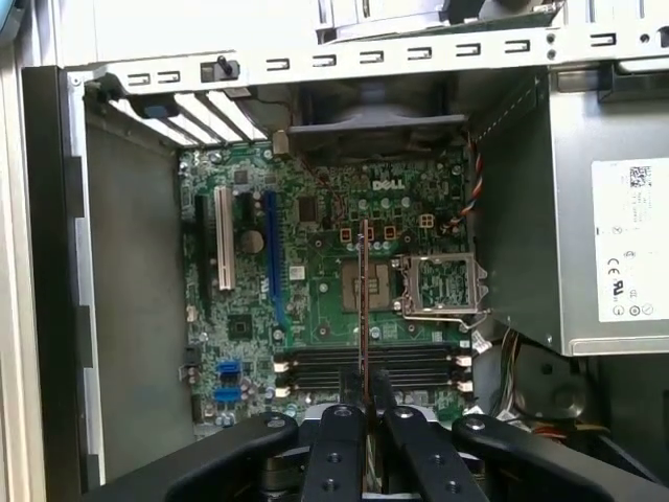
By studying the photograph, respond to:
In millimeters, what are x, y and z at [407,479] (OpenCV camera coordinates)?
(16, 50, 92)

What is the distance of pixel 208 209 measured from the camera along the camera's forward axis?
35.7cm

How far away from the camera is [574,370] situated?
34.9 centimetres

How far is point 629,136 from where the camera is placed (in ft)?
0.65

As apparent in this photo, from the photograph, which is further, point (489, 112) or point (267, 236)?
point (267, 236)

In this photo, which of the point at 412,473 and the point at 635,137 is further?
the point at 635,137

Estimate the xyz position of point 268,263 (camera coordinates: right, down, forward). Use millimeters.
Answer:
(-57, 7, 354)

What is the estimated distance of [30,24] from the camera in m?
0.38

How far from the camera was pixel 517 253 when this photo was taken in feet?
0.83

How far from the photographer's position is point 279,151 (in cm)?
32.9

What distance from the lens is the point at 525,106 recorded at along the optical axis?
0.746 feet

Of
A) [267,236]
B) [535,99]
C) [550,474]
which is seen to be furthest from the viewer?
[267,236]

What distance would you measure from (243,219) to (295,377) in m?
0.14

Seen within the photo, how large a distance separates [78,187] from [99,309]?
82 millimetres

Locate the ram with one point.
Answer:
(363, 303)

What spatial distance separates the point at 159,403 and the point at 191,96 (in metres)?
0.23

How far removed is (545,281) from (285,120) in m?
0.20

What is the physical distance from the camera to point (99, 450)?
0.697ft
